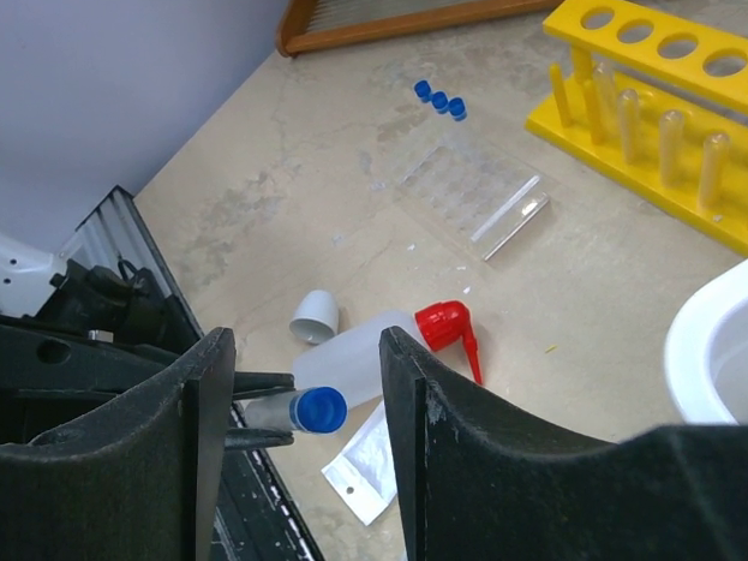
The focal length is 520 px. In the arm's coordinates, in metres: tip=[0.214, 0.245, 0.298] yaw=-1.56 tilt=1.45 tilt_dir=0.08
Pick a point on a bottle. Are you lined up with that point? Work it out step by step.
Bottle: at (339, 365)
Spot straight below the gripper: (522, 478)
Error right in the picture ≈ -0.112 m
Error up in the picture ≈ 0.088 m
Picture right, in the arm's axes = (cos(yaw), sin(yaw)) = (cos(-1.56), sin(-1.56)) = (0.011, -1.000)
Picture up, in the arm's axes = (-sin(yaw), cos(yaw)) = (1.000, 0.011)
Move = error right × picture right + error up × picture up = -0.112 × (0.011, -1.000) + 0.088 × (1.000, 0.011) = (0.087, 0.113) m
New position = tip + move = (0.214, 0.245) + (0.087, 0.113) = (0.301, 0.358) m
Length of the move = √(0.087² + 0.113²) = 0.143 m
Lined up (within 0.02 m)? 0.143 ≥ 0.02, so no
